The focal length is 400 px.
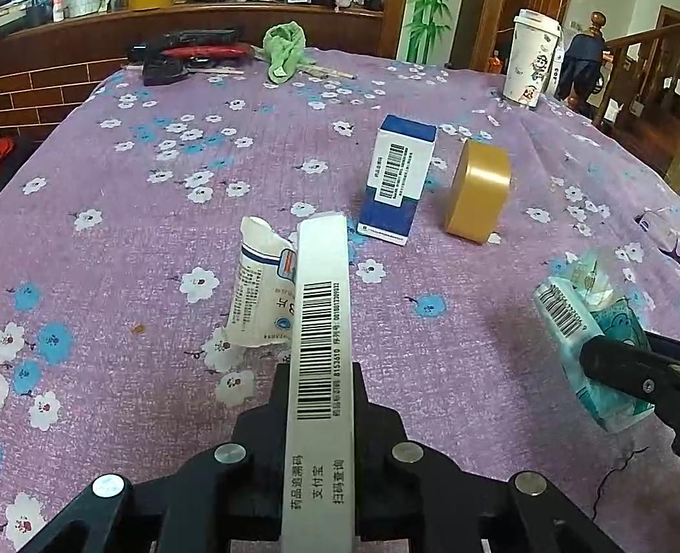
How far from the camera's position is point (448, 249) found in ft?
0.91

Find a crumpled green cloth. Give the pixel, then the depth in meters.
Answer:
[284, 47], 0.542 meters

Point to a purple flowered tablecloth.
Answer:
(114, 373)

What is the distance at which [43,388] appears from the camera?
5.92 inches

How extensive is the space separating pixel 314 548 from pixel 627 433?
21.2 cm

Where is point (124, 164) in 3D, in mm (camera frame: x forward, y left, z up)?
(306, 189, 99)

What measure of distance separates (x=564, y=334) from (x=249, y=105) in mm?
408

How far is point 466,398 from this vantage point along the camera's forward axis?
188 mm

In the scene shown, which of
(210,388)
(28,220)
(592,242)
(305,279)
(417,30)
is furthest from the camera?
(417,30)

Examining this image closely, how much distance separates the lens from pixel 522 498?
6.3 cm

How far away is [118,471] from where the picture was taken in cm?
13.4

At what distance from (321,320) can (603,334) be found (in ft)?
0.44

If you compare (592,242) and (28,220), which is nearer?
(28,220)

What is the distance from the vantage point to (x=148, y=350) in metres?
0.18

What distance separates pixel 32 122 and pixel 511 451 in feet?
3.96

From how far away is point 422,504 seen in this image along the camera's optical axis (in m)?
0.07

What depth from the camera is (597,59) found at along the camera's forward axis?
2065 millimetres

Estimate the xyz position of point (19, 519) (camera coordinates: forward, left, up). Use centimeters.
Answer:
(10.2, 13.2, -10.4)

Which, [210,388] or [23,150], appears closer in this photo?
[210,388]
